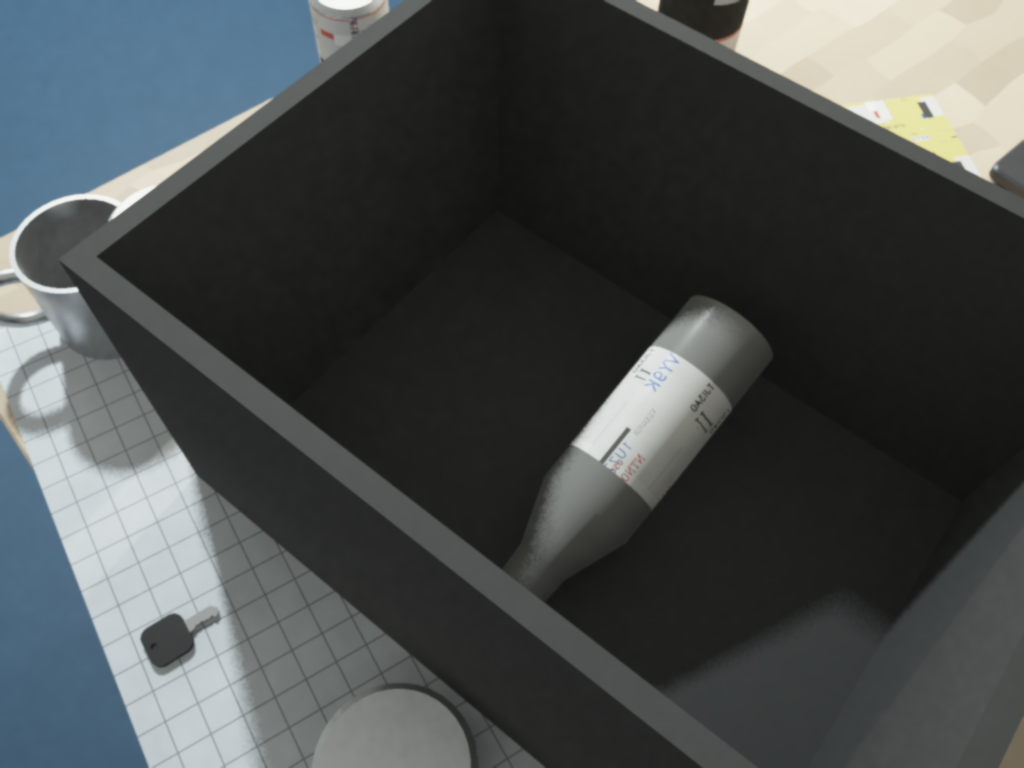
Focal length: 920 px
> distance camera point (158, 762)
Round it.
Point (158, 762) appears at a camera distance of 0.50 m.
> How far away does the key at (173, 636) sit from the point where this was shot? Round it.
Relative to the camera, the key at (173, 636) sits at a depth of 0.53 m.
> How far from the camera would you say the bottle at (638, 443) is? Round it.
From the lens, the bottle at (638, 443) is about 0.51 m away.
> Which one is closer to the lens, point (625, 358) or point (770, 54), in this image?
For point (625, 358) versus point (770, 54), closer to the camera is point (625, 358).
> Tell me how far into the scene point (466, 756) sits, measured from the camera. Round it.
Point (466, 756) sits 0.47 m from the camera.
> Point (375, 525) is less than 0.6 m from camera, true? Write 1 for yes and 0 for no.
1
